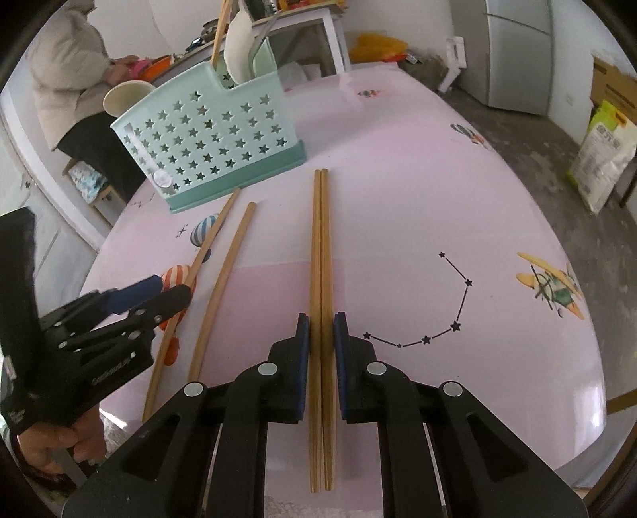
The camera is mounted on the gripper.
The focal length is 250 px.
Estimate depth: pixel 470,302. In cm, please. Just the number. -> 11.6
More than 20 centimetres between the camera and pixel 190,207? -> yes
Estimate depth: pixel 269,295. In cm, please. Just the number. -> 15.5
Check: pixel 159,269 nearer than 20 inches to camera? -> yes
